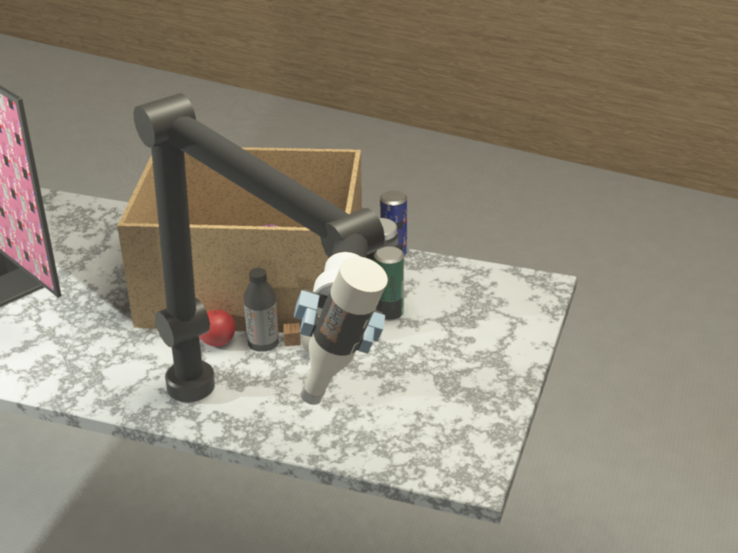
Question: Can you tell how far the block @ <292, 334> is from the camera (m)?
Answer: I'd say 2.03m.

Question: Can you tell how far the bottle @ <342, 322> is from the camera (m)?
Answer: I'd say 1.39m.

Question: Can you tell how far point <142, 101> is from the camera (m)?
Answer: I'd say 5.12m.

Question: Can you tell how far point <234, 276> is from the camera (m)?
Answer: I'd say 2.02m.

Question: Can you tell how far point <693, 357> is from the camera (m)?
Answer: I'd say 3.52m.

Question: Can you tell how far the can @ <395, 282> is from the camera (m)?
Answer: I'd say 2.05m.

